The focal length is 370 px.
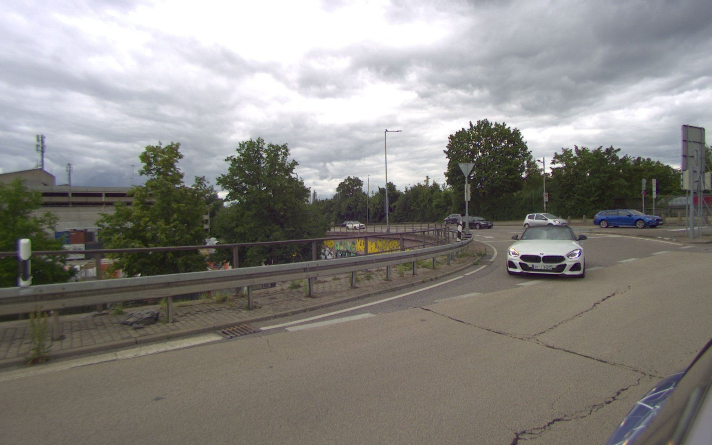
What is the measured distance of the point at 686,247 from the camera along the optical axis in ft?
48.1

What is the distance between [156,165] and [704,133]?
110 ft

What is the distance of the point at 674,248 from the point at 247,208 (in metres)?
26.4

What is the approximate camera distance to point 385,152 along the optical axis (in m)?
41.4

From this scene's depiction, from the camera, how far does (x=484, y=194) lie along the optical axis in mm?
62302

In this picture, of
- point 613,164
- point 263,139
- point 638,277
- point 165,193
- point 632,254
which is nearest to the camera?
point 638,277

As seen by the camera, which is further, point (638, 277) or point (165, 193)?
point (165, 193)

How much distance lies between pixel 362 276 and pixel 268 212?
18.7m

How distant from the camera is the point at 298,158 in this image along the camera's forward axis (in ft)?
96.5

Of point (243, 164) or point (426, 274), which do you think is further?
point (243, 164)

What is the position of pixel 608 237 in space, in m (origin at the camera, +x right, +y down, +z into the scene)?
(13.55, 0.80, 20.16)

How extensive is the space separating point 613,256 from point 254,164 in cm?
2302

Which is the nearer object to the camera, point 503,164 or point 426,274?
point 426,274

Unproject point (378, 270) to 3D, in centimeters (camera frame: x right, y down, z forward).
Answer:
(63, 128, 1036)

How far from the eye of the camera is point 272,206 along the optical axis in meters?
28.7

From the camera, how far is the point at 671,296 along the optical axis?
23.0 feet

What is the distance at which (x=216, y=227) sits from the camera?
26.7m

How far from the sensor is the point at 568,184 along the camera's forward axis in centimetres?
4948

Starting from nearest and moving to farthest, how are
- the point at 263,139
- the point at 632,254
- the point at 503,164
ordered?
the point at 632,254, the point at 263,139, the point at 503,164

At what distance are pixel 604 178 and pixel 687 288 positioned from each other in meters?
44.5

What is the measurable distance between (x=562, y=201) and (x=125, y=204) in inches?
1995

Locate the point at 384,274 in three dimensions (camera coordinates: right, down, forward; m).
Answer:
(0.75, 1.35, 10.03)

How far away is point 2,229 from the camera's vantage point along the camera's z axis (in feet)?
72.4
